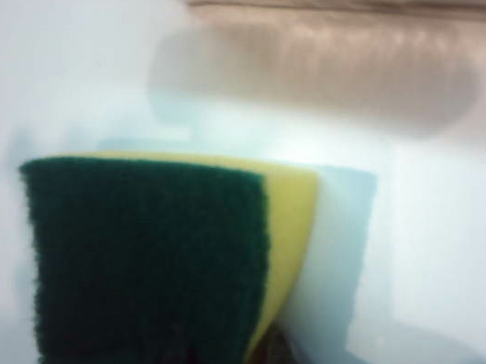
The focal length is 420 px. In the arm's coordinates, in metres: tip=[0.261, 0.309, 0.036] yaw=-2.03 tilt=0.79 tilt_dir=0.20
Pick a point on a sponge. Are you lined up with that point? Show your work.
Sponge: at (149, 262)
Spot straight below the gripper: (234, 332)
Error right in the picture ≈ -0.018 m
Error up in the picture ≈ 0.014 m
Picture right, in the arm's axes = (cos(yaw), sin(yaw)) = (cos(-2.03), sin(-2.03)) = (-0.443, -0.896)
Picture up, in the arm's axes = (-sin(yaw), cos(yaw)) = (0.896, -0.443)
Move = error right * picture right + error up * picture up = -0.018 * (-0.443, -0.896) + 0.014 * (0.896, -0.443) = (0.021, 0.010) m
New position = tip + move = (0.261, 0.309) + (0.021, 0.010) = (0.282, 0.319) m
Distance to move = sqrt(0.021^2 + 0.010^2) = 0.023 m
Lined up (within 0.02 m)? 0.023 >= 0.02, so no
